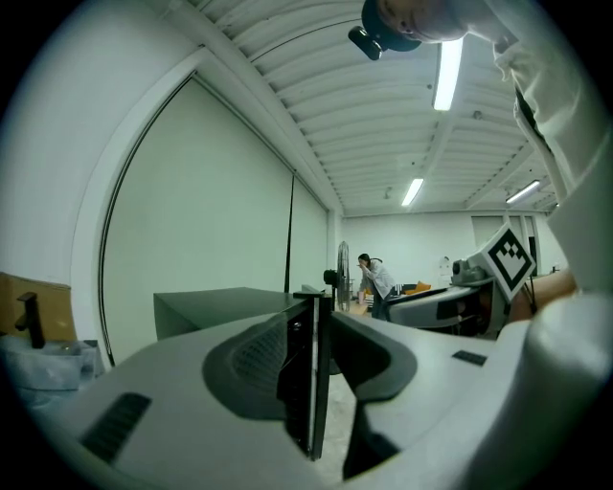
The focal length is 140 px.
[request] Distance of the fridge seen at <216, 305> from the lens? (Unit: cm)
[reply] Approximately 29 cm.
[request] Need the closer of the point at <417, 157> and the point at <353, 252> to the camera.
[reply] The point at <417, 157>, by the look of it.
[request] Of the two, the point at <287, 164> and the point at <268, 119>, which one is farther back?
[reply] That would be the point at <287, 164>.
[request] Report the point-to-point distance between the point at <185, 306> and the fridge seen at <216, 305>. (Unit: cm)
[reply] Approximately 7 cm.
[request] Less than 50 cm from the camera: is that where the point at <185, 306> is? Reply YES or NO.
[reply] YES
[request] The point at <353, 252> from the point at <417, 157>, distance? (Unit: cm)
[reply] They're about 273 cm apart.
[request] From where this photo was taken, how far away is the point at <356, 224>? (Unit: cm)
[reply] Around 406 cm.
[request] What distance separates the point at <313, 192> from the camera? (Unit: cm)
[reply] Somewhere near 273 cm.
